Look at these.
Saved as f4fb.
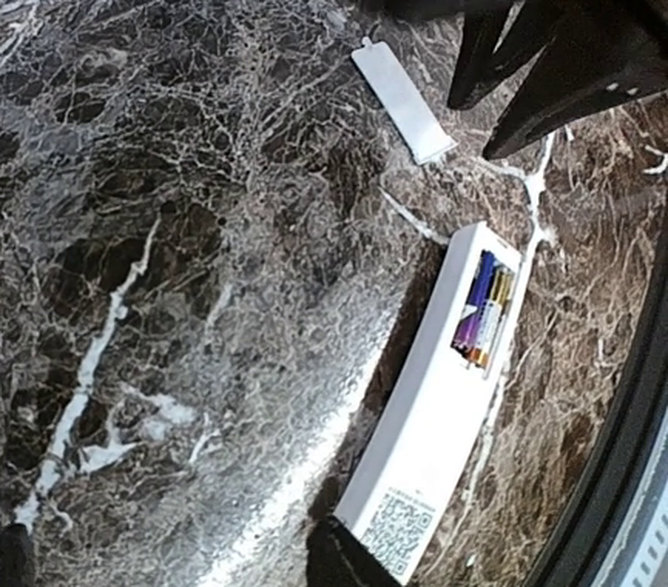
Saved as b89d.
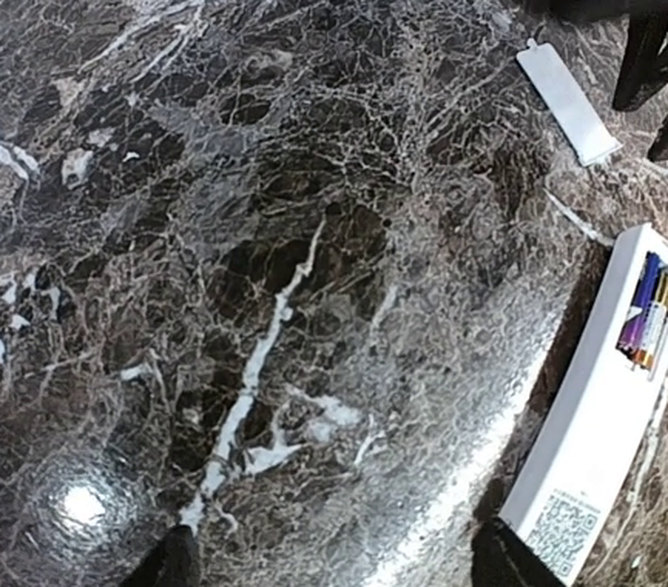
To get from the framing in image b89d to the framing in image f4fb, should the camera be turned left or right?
Right
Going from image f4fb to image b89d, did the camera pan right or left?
Left
